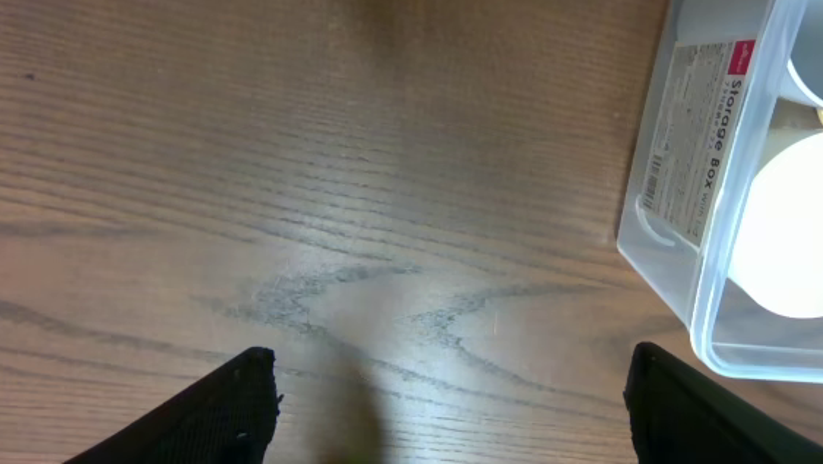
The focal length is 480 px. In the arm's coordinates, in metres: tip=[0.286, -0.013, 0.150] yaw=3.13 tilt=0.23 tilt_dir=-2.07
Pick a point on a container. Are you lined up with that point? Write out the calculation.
Container: pixel (733, 25)
Spot straight below the gripper: (407, 188)
Gap right in the image ≈ 0.129 m
Gap up in the image ≈ 0.079 m
Image right, in the arm's axes = (cos(yaw), sin(yaw)) = (cos(3.13), sin(3.13)) = (-1.000, 0.012)
Image up, in the arm's axes = (-sin(yaw), cos(yaw)) = (-0.012, -1.000)
Move = gap right * image right + gap up * image up = 0.129 * (-1.000, 0.012) + 0.079 * (-0.012, -1.000) = (-0.130, -0.077) m
New position = tip + move = (0.286, -0.013) + (-0.130, -0.077) = (0.156, -0.090) m
Length of the move = sqrt((-0.130)^2 + (-0.077)^2) = 0.151 m
Lined up (within 0.02 m)? 0.151 >= 0.02, so no
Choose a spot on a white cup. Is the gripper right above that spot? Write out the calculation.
White cup: pixel (820, 245)
Spot straight below the gripper: (407, 188)
Gap right in the image ≈ 0.157 m
Gap up in the image ≈ -0.004 m
Image right, in the arm's axes = (cos(yaw), sin(yaw)) = (cos(3.13), sin(3.13)) = (-1.000, 0.012)
Image up, in the arm's axes = (-sin(yaw), cos(yaw)) = (-0.012, -1.000)
Move = gap right * image right + gap up * image up = 0.157 * (-1.000, 0.012) + (-0.004) * (-0.012, -1.000) = (-0.157, 0.006) m
New position = tip + move = (0.286, -0.013) + (-0.157, 0.006) = (0.129, -0.007) m
Length of the move = sqrt((-0.157)^2 + 0.006^2) = 0.157 m
Lined up (within 0.02 m)? 0.157 >= 0.02, so no
